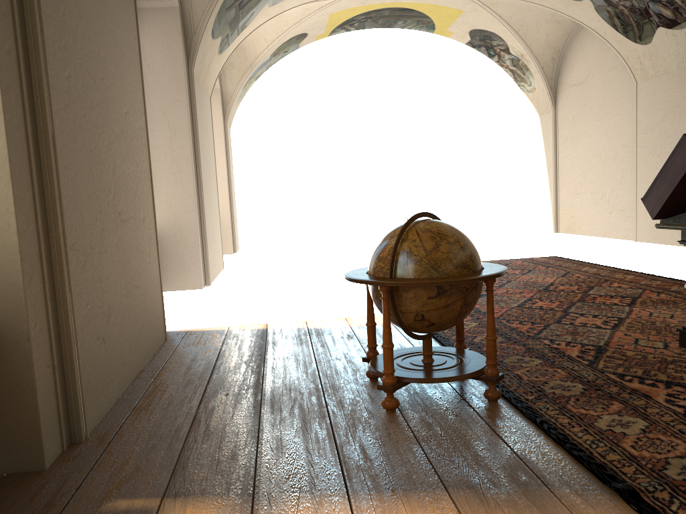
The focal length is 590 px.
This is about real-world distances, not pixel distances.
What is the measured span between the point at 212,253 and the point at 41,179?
28.9ft

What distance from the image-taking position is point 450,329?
6.82 metres

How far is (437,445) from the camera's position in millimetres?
3749

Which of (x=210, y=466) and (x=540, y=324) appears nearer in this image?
(x=210, y=466)

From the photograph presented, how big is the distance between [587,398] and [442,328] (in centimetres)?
116

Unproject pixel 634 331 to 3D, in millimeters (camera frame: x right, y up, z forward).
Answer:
(3072, -661, 6255)

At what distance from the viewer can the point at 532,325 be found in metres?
6.79

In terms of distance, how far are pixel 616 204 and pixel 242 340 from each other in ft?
45.4

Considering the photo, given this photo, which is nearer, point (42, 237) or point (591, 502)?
point (591, 502)

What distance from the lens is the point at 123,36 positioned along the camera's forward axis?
20.0ft

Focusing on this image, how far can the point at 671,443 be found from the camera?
3.53 m

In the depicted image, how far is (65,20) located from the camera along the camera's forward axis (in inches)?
172

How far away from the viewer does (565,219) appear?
20.2 meters

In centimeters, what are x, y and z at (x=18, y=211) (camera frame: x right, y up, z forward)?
(-194, 35, 356)

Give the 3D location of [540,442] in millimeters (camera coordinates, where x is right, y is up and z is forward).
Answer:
(1230, -1085, 3704)

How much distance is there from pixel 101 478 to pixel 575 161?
1873cm

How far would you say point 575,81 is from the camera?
19.0 m

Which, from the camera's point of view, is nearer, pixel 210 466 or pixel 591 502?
pixel 591 502

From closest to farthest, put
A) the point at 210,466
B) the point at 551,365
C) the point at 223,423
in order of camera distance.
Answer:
the point at 210,466
the point at 223,423
the point at 551,365

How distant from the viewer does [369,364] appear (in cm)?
483

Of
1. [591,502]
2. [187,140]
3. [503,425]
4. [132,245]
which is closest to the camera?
[591,502]

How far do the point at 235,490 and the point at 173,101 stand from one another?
30.3ft

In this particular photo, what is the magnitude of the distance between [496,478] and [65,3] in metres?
4.40
